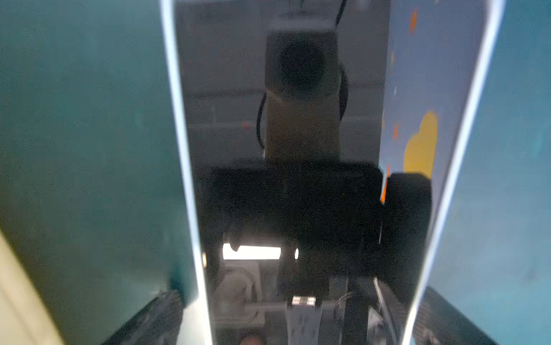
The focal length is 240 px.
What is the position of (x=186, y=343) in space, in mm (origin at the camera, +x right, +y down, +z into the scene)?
(-35, 64, 97)

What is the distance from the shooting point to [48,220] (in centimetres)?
8.2

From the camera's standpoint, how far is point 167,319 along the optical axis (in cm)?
9.0

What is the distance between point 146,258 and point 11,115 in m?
0.05

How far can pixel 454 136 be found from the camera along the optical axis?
6.4cm

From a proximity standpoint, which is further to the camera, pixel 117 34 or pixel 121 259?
pixel 121 259

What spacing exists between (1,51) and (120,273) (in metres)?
0.07

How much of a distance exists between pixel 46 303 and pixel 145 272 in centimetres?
4.2

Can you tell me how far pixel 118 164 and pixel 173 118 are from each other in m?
0.02

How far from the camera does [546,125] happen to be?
6.2cm

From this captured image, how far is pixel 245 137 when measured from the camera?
6.8 cm

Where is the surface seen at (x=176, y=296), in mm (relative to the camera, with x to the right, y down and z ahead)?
(-36, 42, 90)

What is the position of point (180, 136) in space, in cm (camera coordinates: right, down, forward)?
(-2.6, -0.9, 7.0)

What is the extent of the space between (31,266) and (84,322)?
0.03 meters

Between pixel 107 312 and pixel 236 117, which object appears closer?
pixel 236 117

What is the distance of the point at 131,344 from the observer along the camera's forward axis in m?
0.07

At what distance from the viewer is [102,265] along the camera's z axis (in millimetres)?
87

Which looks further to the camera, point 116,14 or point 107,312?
point 107,312

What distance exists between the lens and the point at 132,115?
69mm

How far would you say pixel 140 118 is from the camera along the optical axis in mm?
69

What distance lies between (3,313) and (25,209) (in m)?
0.05
